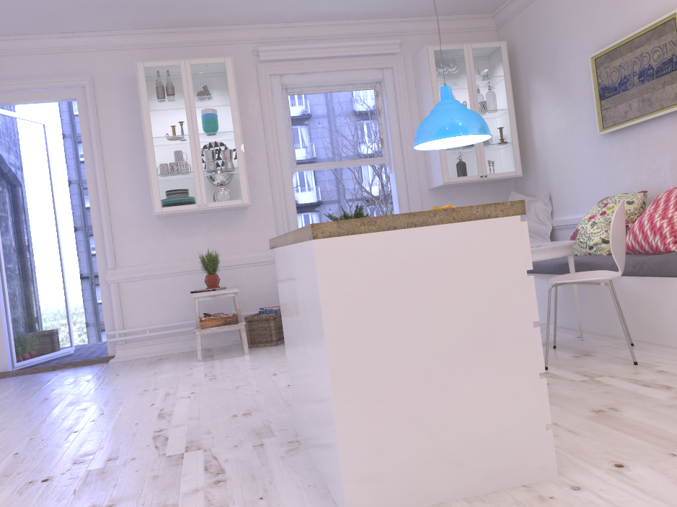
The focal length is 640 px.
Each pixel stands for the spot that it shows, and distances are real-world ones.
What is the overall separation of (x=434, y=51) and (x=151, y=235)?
10.3ft

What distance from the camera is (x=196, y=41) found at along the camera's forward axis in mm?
5894

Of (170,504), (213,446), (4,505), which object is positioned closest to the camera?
(170,504)

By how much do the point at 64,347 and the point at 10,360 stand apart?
0.83 meters

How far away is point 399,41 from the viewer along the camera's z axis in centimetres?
619

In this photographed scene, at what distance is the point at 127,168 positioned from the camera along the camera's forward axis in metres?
5.77

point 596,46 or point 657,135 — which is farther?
point 596,46

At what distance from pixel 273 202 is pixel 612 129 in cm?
297

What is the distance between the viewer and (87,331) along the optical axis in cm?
882

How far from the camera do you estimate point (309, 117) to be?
6.27 metres

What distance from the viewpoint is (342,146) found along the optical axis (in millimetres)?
6333

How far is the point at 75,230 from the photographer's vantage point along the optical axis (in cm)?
881

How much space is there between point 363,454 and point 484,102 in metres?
4.90

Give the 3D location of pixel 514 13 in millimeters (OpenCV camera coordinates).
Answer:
(1695, -2317, 6148)

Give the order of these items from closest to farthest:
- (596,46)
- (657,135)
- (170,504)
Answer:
(170,504) < (657,135) < (596,46)

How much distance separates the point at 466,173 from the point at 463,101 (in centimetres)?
68

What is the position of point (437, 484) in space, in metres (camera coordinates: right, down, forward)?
(0.28, 0.66, 1.84)

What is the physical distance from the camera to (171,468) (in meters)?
2.47

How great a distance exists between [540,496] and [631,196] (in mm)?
3296

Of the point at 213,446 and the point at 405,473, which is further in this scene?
the point at 213,446

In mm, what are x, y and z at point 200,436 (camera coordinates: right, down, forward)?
(-620, 822, 2870)

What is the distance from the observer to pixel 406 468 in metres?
1.82

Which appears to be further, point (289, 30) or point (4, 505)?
point (289, 30)
